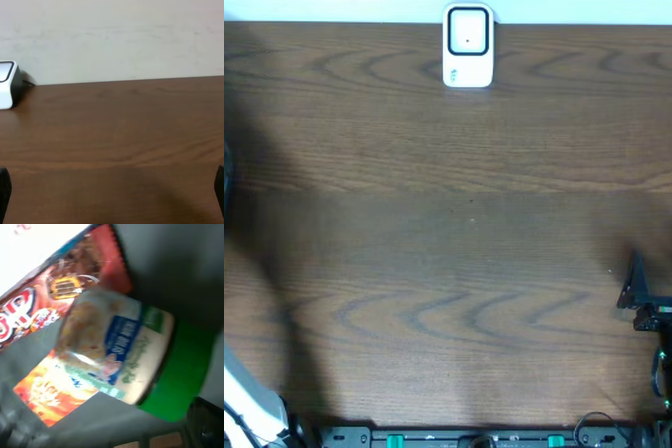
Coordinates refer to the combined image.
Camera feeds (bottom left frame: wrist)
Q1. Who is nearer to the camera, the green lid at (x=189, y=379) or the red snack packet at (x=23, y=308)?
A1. The nearer one is the green lid.

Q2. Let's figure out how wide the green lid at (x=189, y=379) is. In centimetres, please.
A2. About 2.2 centimetres.

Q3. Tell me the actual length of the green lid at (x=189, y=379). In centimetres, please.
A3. It measures roughly 5.5 centimetres.

